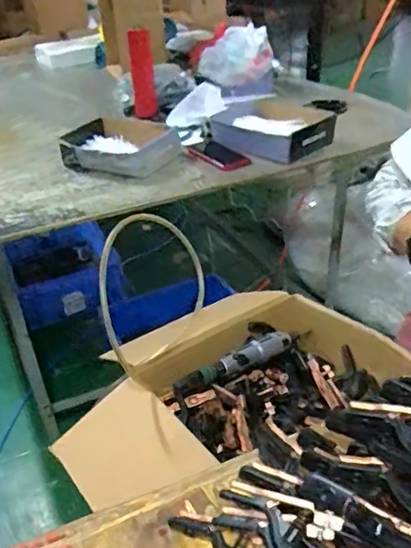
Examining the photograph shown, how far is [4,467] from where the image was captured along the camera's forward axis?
1628mm

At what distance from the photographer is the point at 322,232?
2.093 m

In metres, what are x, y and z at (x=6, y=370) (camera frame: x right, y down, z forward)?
(-0.822, 0.398, 2.180)

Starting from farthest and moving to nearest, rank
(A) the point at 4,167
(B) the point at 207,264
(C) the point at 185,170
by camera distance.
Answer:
(B) the point at 207,264, (A) the point at 4,167, (C) the point at 185,170

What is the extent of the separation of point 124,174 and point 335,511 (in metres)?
1.051

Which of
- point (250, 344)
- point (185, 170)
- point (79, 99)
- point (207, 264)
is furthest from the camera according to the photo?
point (207, 264)

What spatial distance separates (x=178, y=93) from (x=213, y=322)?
0.988m

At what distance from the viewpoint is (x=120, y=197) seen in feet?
4.057

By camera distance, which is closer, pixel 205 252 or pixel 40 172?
pixel 40 172

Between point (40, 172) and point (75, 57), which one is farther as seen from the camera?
point (75, 57)

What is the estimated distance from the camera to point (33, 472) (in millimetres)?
1629

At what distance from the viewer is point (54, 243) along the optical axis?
9.329ft

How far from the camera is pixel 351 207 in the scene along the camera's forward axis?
2011 millimetres

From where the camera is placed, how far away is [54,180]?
1348 millimetres

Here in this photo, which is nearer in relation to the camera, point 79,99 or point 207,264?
point 79,99

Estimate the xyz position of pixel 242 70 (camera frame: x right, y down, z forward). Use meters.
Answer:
(0.105, -0.597, 1.742)

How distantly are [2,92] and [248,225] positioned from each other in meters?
1.308

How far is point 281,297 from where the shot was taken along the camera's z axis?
3.316 ft

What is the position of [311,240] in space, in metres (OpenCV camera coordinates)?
(0.392, -0.120, 2.116)

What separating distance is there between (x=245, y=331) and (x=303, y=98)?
96.5 cm

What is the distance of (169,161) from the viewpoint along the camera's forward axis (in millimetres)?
1384

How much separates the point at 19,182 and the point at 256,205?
1.690 metres

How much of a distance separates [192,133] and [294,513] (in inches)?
47.70
